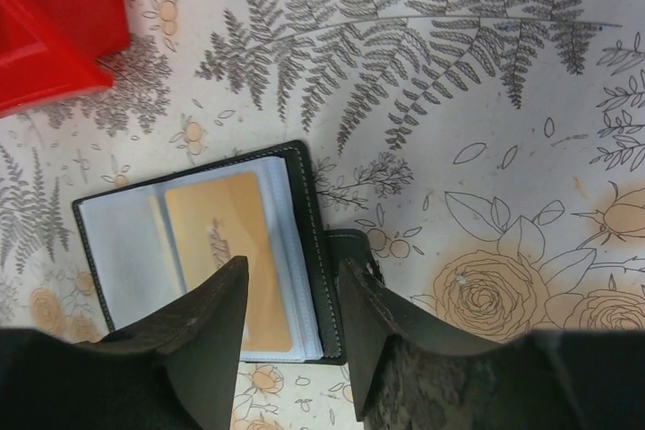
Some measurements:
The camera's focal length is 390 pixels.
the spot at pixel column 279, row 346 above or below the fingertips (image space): below
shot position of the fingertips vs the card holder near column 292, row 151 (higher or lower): lower
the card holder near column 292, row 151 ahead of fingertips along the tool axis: 2 inches
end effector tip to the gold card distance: 2 inches
